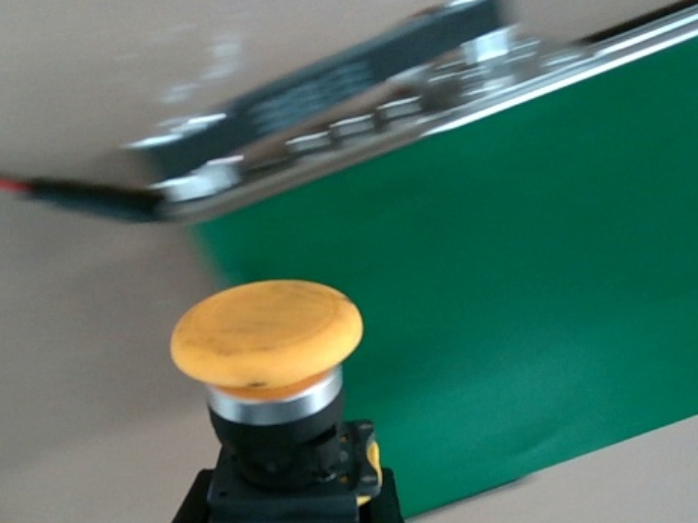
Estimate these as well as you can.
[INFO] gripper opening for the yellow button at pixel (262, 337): 3.6 cm.
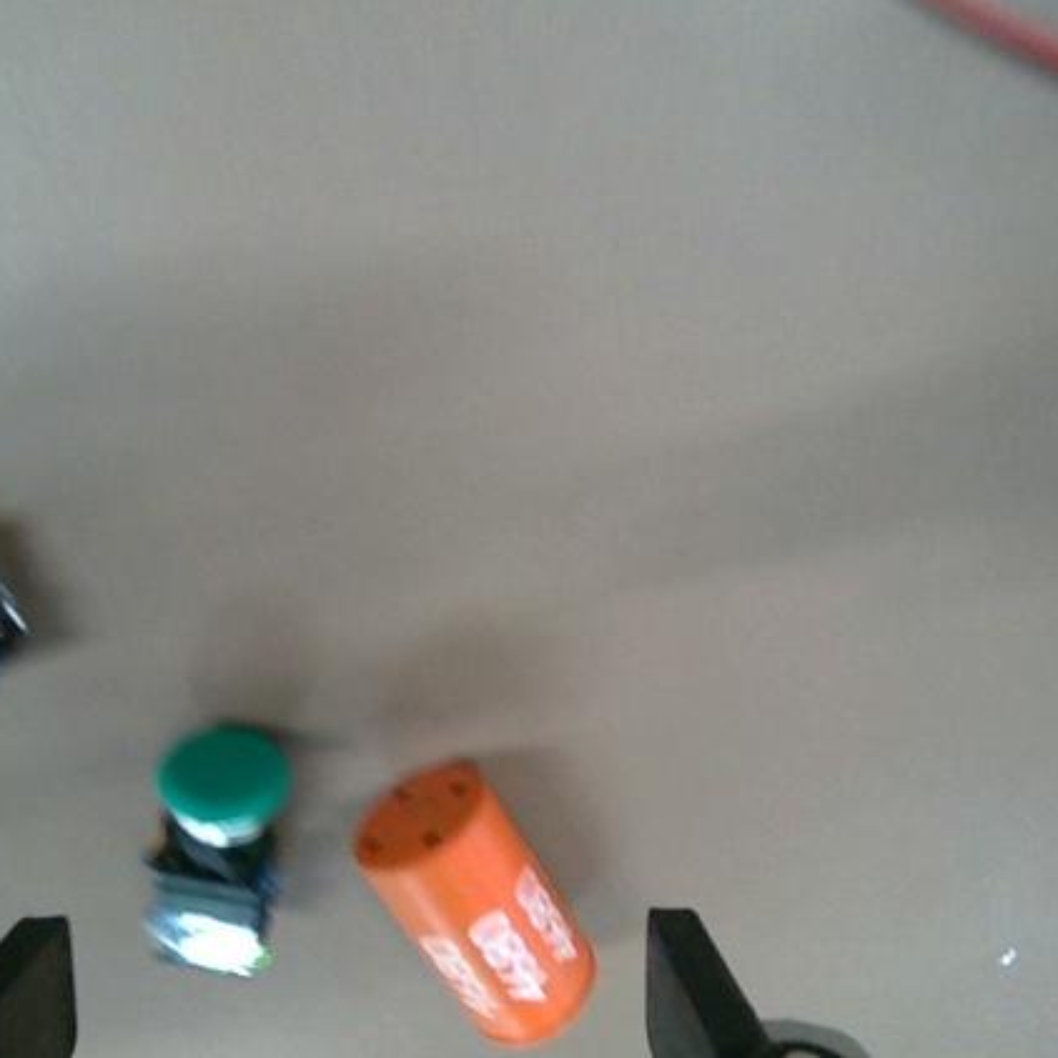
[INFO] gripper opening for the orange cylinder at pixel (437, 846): 4.3 cm.
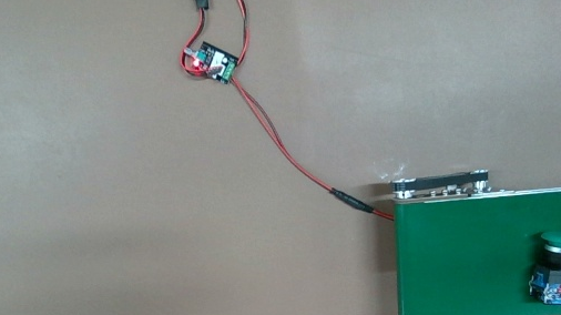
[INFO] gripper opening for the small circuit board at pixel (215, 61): 3.3 cm.
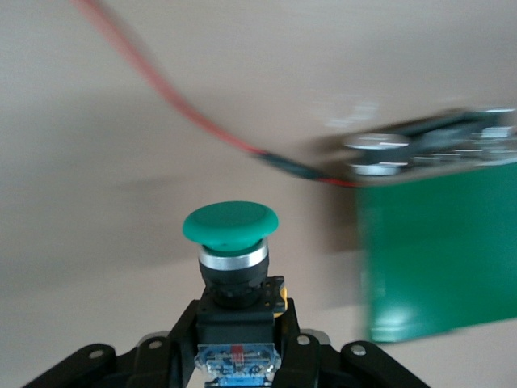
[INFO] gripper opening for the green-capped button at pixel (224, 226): 3.7 cm.
